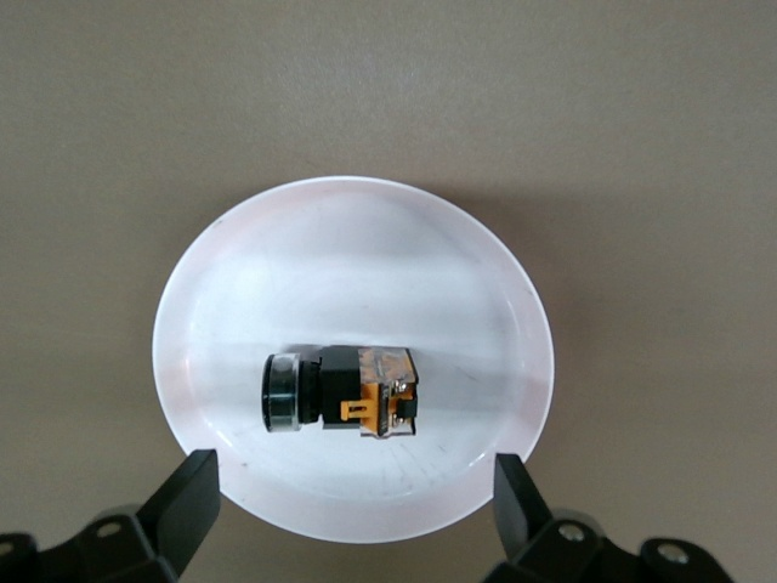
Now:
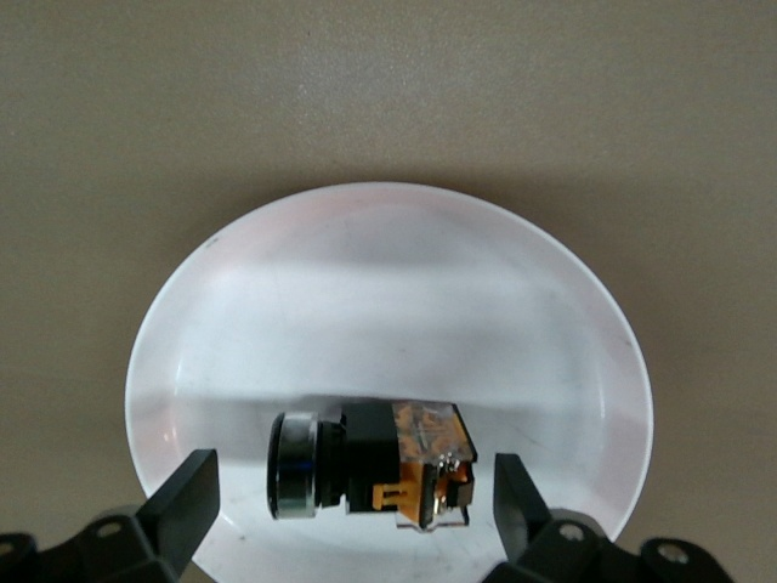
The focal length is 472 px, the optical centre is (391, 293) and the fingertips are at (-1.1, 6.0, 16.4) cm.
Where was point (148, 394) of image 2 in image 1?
[169, 344]
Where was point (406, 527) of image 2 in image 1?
[367, 436]
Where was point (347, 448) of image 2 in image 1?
[321, 376]
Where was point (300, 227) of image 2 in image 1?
[284, 212]
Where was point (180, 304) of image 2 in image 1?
[192, 275]
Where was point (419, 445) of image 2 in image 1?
[376, 373]
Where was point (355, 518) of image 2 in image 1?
[329, 431]
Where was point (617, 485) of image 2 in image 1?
[533, 408]
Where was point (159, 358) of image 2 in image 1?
[177, 317]
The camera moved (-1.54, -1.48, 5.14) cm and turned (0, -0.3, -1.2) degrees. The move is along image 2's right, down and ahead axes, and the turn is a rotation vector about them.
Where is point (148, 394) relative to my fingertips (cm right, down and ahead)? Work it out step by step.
Match in image 1: (169, 344)
Lens distortion: small
Corrected for the turn = (169, 344) rotated by (0, 0.3, 1.2) degrees = (171, 339)
Disparity in y = 339 - 394 = -55 px
Pixels from centre = 339 - 293 = 46 px
Depth = (focal length · move down - pixels from centre · move ahead) / disparity = (472 · (-1.48) - 46 · 5.14) / (-55) = (-698.56 - 236.44) / (-55) = -935 / (-55) = 17.0 cm
Right of the camera = (x - centre x) · depth / focal length = (148 - 391) · 17.0 / 472 = -8.8 cm
Down from the camera = (y - centre y) · depth / focal length = (394 - 293) · 17.0 / 472 = 3.6 cm
Offset = (right, down, depth) - fingertips = (-8.8, 3.6, 17.0) - (-1.1, 6.0, 16.4) = (-7.7, -2.4, 0.6) cm
Is that point where the fingertips would close? no
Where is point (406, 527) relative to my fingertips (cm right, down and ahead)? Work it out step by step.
Match in image 1: (367, 436)
Lens distortion: small
Corrected for the turn = (367, 436) rotated by (0, 0.3, 1.2) degrees = (366, 435)
Disparity in y = 435 - 527 = -92 px
Pixels from centre = 435 - 293 = 142 px
Depth = (focal length · move down - pixels from centre · move ahead) / disparity = (472 · (-1.48) - 142 · 5.14) / (-92) = (-698.56 - 729.88) / (-92) = -1428.44 / (-92) = 15.5 cm
Right of the camera = (x - centre x) · depth / focal length = (406 - 391) · 15.5 / 472 = 0.5 cm
Down from the camera = (y - centre y) · depth / focal length = (527 - 293) · 15.5 / 472 = 7.7 cm
Offset = (right, down, depth) - fingertips = (0.5, 7.7, 15.5) - (-1.1, 6.0, 16.4) = (1.6, 1.7, -0.9) cm
Is that point where the fingertips would close? maybe
